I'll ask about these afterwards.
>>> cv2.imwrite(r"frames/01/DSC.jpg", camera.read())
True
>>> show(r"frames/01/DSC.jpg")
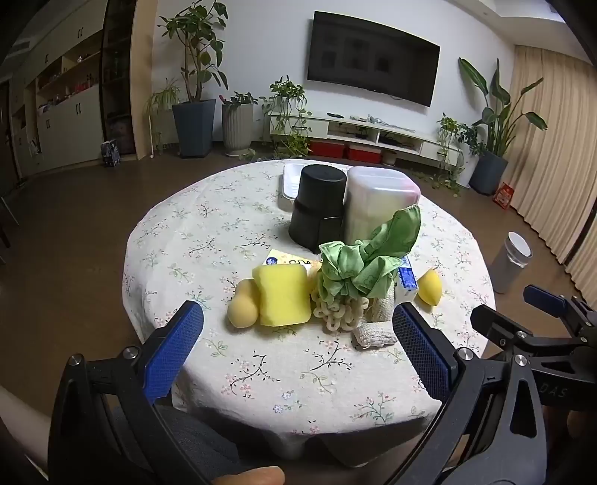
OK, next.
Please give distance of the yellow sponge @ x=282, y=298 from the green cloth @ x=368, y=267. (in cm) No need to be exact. approximately 9 centimeters
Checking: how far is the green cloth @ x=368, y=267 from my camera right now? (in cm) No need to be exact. approximately 22 centimeters
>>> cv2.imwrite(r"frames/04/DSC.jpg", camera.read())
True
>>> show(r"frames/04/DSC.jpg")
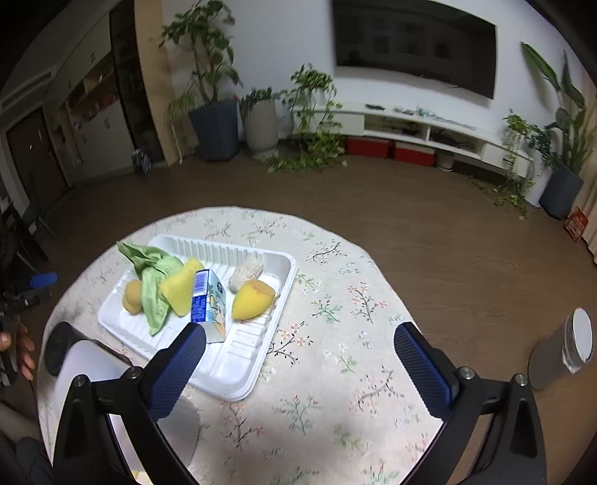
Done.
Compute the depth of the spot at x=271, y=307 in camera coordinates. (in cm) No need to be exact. approximately 28 centimeters
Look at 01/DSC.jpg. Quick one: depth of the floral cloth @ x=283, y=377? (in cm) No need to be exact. approximately 20 centimeters
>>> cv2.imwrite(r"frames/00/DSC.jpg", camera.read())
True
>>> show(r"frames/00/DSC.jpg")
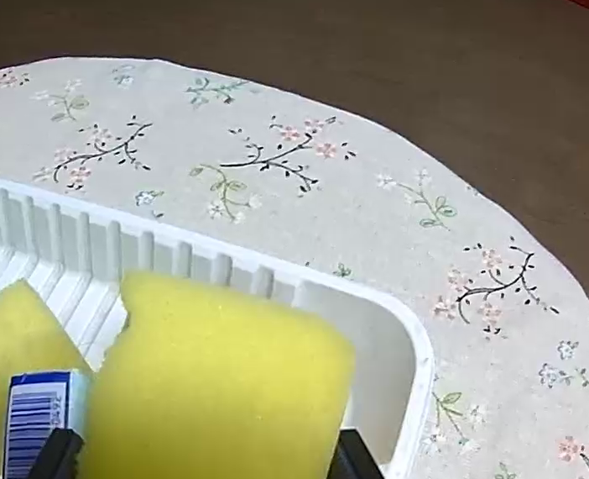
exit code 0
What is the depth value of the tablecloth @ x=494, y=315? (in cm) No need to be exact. approximately 21 centimeters
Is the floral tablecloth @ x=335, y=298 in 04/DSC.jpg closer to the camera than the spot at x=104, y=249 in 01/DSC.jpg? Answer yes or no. yes
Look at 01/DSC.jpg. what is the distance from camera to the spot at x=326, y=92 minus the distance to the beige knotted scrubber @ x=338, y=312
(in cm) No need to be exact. approximately 168 centimeters
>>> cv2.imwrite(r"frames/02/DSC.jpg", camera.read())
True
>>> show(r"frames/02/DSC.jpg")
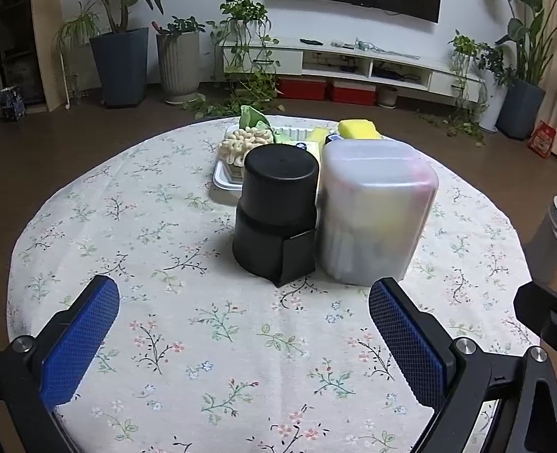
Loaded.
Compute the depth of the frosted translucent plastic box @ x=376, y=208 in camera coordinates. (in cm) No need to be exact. approximately 25 centimeters
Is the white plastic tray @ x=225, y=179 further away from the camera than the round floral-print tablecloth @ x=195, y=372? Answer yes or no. yes
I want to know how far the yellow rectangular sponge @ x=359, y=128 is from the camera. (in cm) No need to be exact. approximately 45 centimeters
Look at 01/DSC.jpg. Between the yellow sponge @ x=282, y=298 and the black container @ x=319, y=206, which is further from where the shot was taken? the black container
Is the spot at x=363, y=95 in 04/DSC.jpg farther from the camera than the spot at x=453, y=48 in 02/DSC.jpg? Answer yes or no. no
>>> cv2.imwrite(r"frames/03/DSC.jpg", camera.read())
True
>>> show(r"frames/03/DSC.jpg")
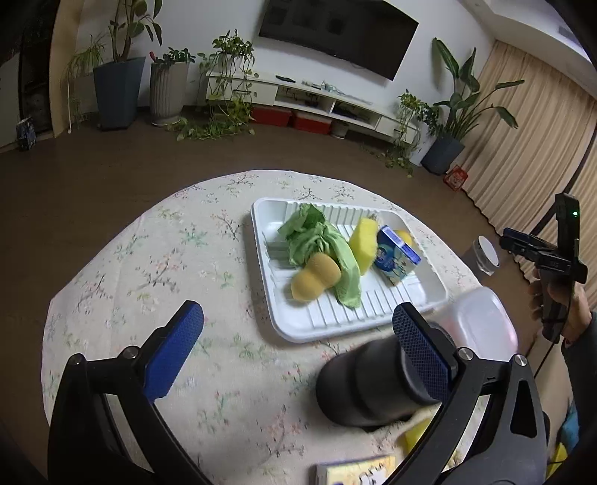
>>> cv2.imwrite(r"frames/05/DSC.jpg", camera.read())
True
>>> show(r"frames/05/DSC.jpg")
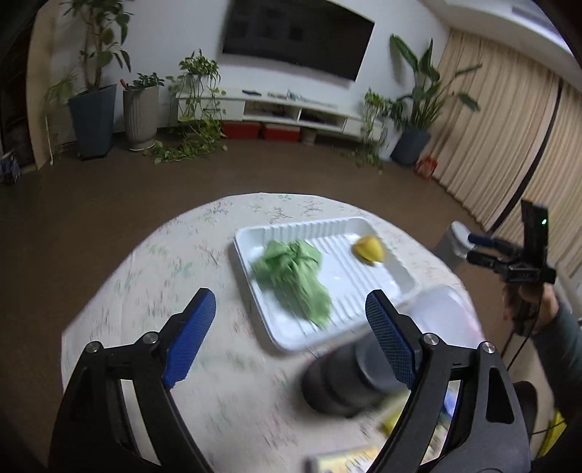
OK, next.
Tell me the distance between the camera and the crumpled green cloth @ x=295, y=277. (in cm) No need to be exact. approximately 28 centimeters
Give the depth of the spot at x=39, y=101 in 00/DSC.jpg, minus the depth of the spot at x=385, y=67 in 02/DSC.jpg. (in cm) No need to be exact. -173 centimeters
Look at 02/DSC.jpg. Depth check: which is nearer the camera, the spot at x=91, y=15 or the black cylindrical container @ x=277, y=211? the black cylindrical container @ x=277, y=211
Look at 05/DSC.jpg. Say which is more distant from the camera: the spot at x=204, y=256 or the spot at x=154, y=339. the spot at x=204, y=256
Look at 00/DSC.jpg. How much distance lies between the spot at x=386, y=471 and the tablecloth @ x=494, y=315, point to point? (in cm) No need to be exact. approximately 10 centimeters
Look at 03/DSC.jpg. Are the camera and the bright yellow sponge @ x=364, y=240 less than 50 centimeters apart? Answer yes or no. yes
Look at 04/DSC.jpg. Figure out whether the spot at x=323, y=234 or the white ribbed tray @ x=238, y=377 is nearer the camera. the white ribbed tray @ x=238, y=377
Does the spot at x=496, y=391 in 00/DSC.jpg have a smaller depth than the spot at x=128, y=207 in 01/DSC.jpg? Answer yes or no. yes
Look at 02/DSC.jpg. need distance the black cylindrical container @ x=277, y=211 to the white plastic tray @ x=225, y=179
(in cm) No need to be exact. approximately 17 centimeters
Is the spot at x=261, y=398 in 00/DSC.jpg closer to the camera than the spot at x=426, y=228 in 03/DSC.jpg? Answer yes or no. yes
